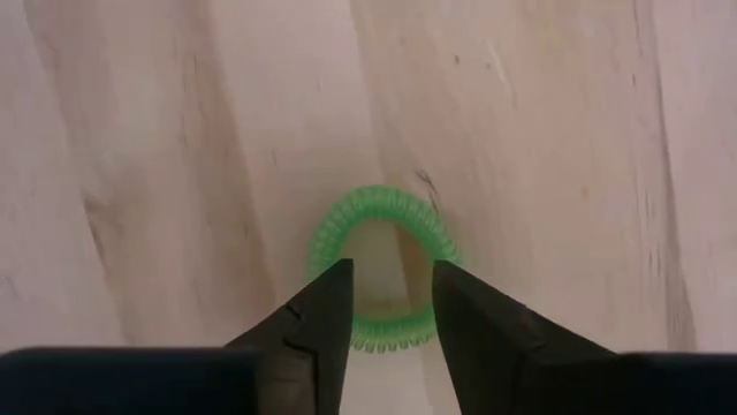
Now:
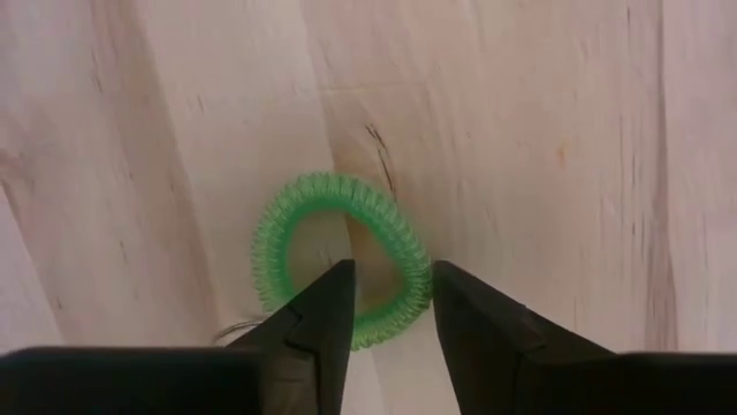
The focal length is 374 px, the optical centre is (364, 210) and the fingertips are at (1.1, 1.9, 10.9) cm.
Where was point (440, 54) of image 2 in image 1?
[480, 115]
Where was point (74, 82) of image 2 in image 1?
[163, 141]
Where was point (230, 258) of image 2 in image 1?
[293, 280]
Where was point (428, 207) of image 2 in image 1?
[471, 237]
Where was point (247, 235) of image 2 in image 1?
[305, 253]
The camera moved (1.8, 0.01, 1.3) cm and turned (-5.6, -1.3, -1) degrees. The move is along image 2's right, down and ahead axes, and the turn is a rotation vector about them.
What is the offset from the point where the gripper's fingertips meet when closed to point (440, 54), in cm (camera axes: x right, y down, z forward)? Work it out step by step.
Same point in image 1: (480, 115)
Lens distortion: small
Without the rotation = (480, 115) rotated by (5.6, 1.3, 1) degrees = (495, 76)
Shift in x = 495 - 440 = 55 px
Pixels from centre = 495 - 364 = 131 px
Depth = (focal length * move right - pixels from centre * move ahead) / shift = (374 * 1.8 - 131 * 1.3) / 55 = (673.2 - 170.3) / 55 = 502.9 / 55 = 9.1 cm
Right of the camera = (x - centre x) * depth / focal length = (440 - 364) * 9.1 / 374 = 1.8 cm
Down from the camera = (y - centre y) * depth / focal length = (54 - 210) * 9.1 / 374 = -3.8 cm
From the fingertips = (right, down, depth) - fingertips = (1.8, -3.8, 9.1) - (1.1, 1.9, 10.9) = (0.7, -5.7, -1.8) cm
Between the fingers? no
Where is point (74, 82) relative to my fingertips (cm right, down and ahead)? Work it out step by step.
Same point in image 1: (163, 141)
Lens distortion: small
Without the rotation = (163, 141) rotated by (5.6, 1.3, 1) degrees = (171, 100)
Shift in x = 171 - 74 = 97 px
Pixels from centre = 171 - 364 = -193 px
Depth = (focal length * move right - pixels from centre * move ahead) / shift = (374 * 1.8 - (-193) * 1.3) / 97 = (673.2 - (-250.9)) / 97 = 924.1 / 97 = 9.5 cm
Right of the camera = (x - centre x) * depth / focal length = (74 - 364) * 9.5 / 374 = -7.4 cm
Down from the camera = (y - centre y) * depth / focal length = (82 - 210) * 9.5 / 374 = -3.3 cm
From the fingertips = (right, down, depth) - fingertips = (-7.4, -3.3, 9.5) - (1.1, 1.9, 10.9) = (-8.5, -5.2, -1.4) cm
Between the fingers? no
